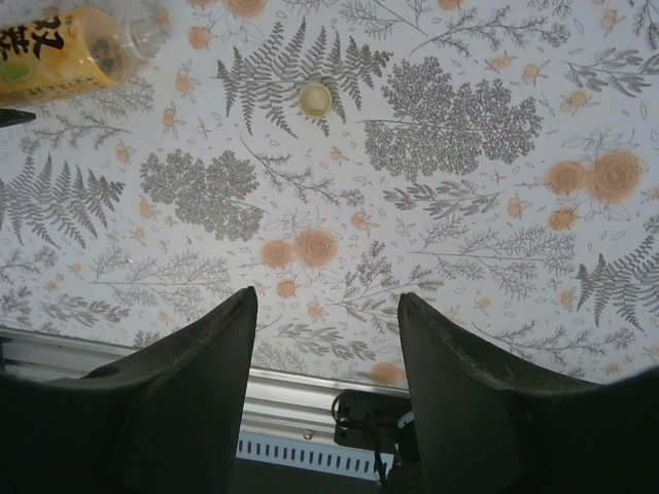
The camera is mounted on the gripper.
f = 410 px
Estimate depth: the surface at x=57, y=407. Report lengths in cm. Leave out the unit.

4.6

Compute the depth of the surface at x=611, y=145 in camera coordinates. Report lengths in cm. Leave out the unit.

35.5

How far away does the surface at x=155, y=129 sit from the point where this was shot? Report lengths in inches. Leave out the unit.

15.3

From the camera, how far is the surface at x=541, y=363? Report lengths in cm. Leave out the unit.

42.1

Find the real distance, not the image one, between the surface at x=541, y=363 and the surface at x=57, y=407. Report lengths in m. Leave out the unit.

0.464

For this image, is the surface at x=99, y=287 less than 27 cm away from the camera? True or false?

false

